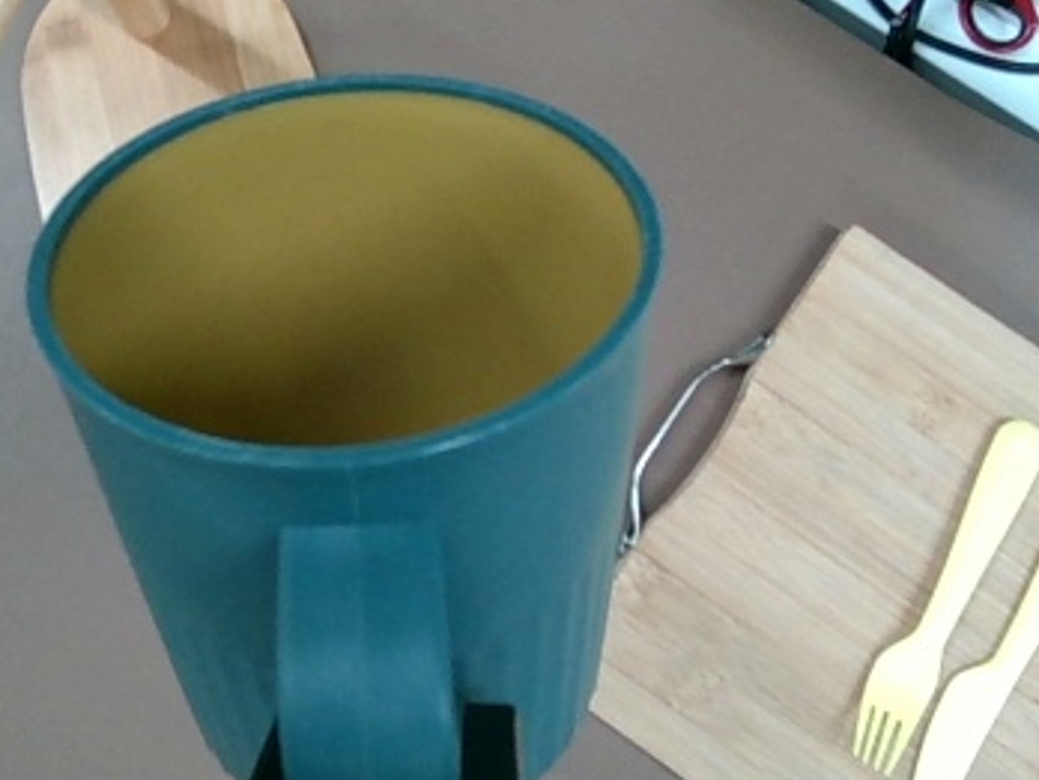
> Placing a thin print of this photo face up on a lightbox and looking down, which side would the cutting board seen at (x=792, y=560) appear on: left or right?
Right
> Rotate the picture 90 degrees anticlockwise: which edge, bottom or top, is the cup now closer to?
Bottom
